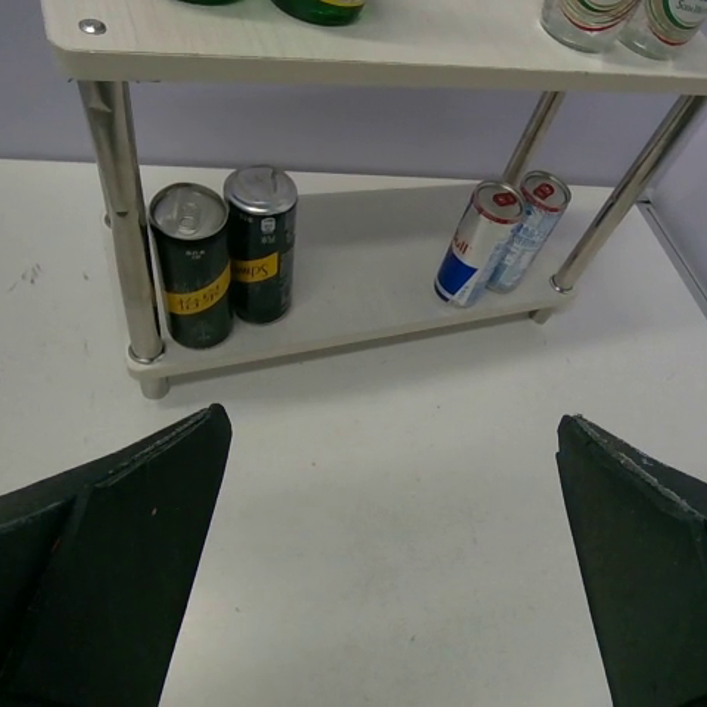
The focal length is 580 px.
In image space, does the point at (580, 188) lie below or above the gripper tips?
above

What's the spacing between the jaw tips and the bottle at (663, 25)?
41.2 cm

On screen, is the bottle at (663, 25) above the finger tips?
yes

